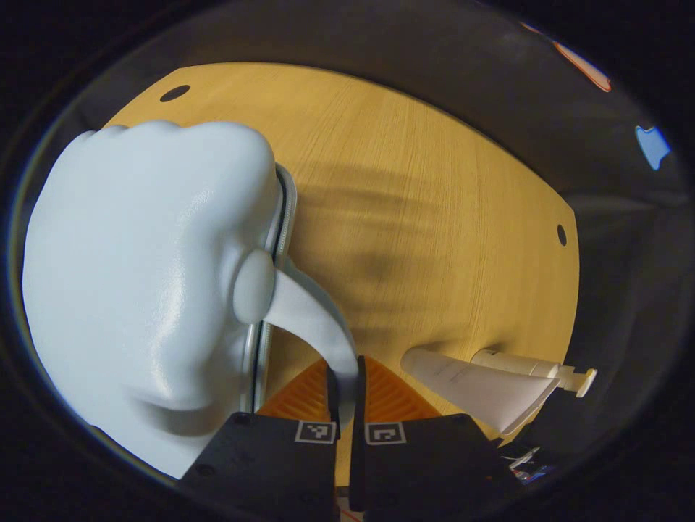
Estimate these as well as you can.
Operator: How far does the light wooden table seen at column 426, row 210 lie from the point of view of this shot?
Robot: Its depth is about 30.5 centimetres.
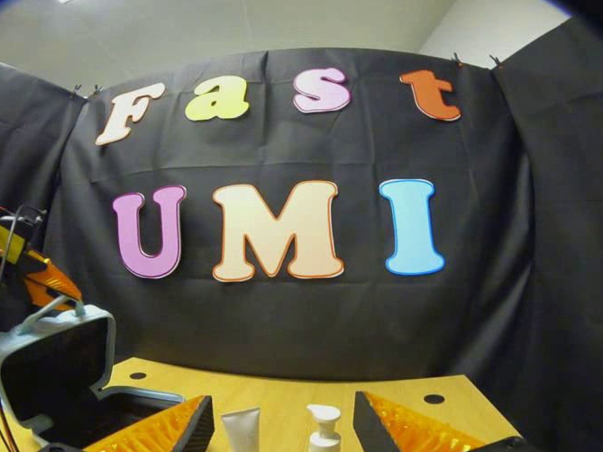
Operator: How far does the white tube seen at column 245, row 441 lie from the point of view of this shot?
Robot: Its depth is about 30.8 centimetres.
